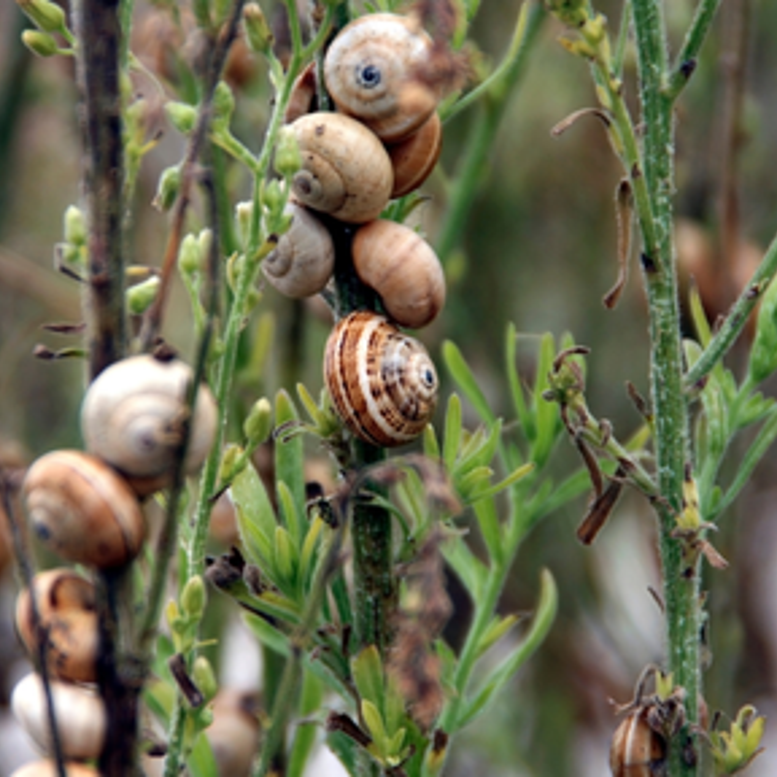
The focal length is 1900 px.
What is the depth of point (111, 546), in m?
0.215
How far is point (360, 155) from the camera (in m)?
0.233
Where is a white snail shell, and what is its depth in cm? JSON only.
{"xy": [147, 419], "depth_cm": 21.2}
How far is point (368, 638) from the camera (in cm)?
24.9
